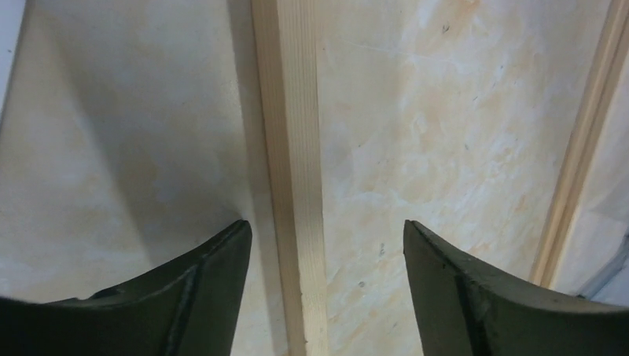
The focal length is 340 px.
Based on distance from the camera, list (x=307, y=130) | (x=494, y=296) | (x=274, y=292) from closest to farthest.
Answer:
(x=494, y=296)
(x=307, y=130)
(x=274, y=292)

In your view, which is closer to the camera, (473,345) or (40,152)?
(473,345)

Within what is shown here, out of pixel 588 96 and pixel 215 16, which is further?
pixel 588 96

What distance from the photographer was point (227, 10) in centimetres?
11.9

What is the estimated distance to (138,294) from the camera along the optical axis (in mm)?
69

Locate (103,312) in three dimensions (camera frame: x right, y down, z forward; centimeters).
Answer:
(-3.1, 2.0, 5.0)

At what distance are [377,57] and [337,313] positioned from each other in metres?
0.15

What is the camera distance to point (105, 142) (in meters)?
0.11

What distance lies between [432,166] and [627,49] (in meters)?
0.28

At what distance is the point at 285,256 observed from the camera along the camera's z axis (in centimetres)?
16.3

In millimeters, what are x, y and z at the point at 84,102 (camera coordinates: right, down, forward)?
(-71, -23, 107)

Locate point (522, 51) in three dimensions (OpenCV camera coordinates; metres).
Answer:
(0.141, -0.086, 0.225)

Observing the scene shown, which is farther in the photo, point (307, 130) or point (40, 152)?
point (307, 130)

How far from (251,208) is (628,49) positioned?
0.40 m

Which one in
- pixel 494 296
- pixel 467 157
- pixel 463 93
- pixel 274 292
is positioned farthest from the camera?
pixel 467 157

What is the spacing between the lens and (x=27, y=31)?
0.10 meters

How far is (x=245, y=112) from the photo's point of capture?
0.14 m

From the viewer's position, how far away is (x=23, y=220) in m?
0.11

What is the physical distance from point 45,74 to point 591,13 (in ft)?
1.15

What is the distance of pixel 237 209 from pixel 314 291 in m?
0.06

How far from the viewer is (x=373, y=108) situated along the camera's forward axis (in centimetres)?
17.1

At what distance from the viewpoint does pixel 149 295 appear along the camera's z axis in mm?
68

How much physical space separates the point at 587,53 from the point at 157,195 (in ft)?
1.13
